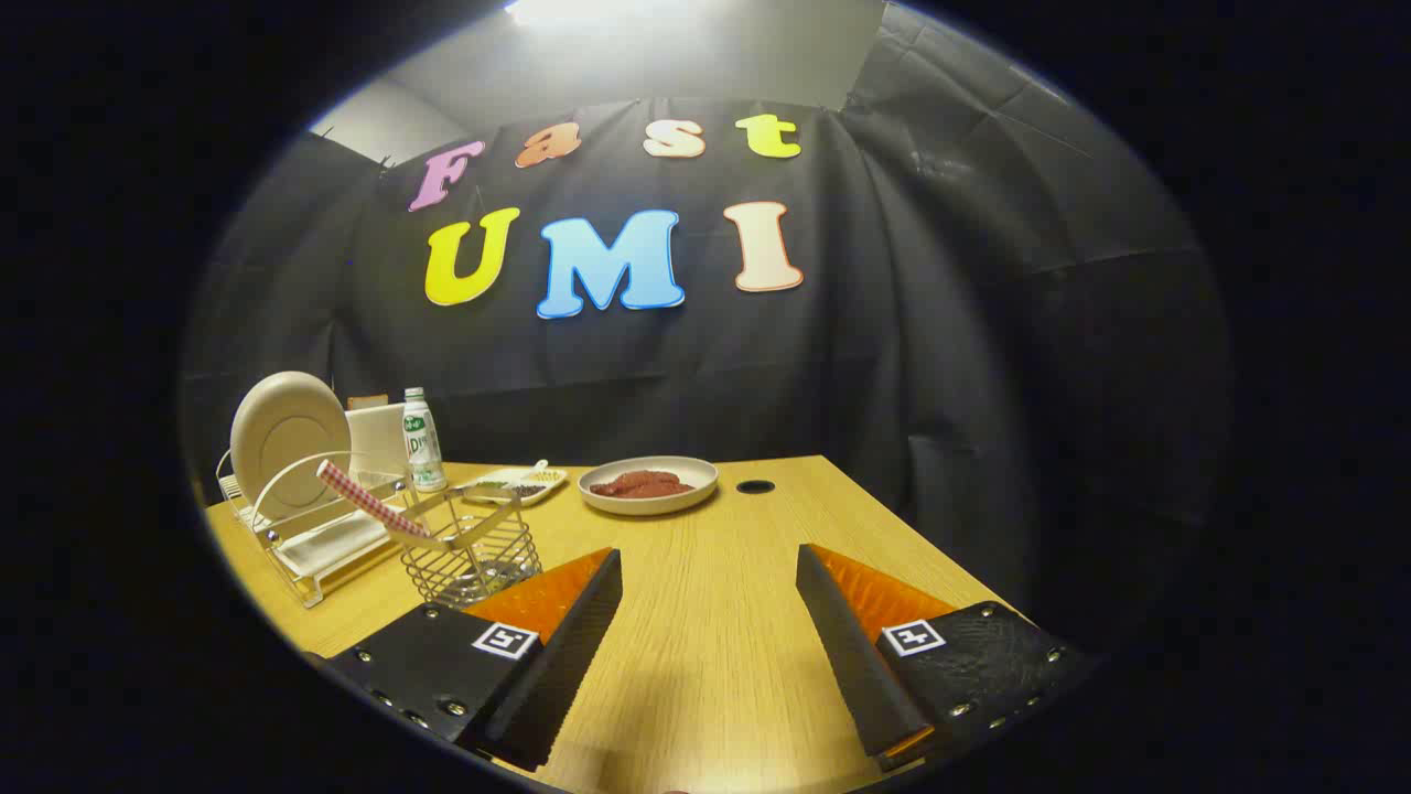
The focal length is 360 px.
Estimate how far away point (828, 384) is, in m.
0.786
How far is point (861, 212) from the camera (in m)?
0.784
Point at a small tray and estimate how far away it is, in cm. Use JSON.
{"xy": [541, 475], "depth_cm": 50.4}
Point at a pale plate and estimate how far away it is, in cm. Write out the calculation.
Pixel: (692, 470)
Edge pixels: (579, 492), (717, 479)
Span in the image = √((717 - 579)² + (492 - 479)²) = 139 px
True span ≈ 18.0 cm
Depth = focal length · true span / span in the image = 360 · 18.0 / 139 = 46.6 cm
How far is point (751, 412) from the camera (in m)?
0.790
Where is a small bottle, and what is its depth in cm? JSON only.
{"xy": [419, 426], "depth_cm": 42.6}
